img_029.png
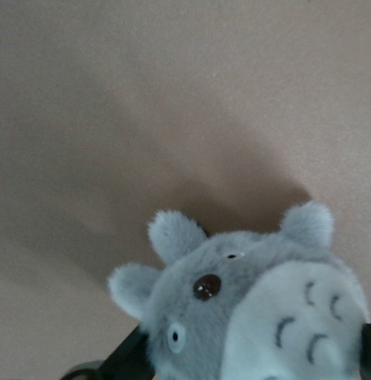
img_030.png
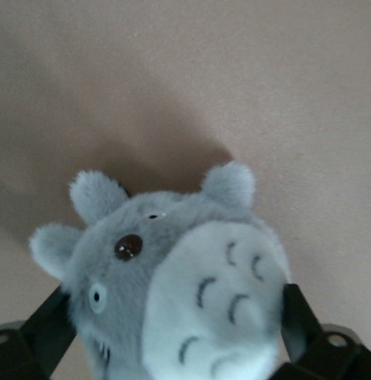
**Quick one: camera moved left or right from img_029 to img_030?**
right

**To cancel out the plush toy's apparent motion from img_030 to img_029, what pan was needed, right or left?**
right

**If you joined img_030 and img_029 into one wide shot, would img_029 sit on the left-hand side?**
yes

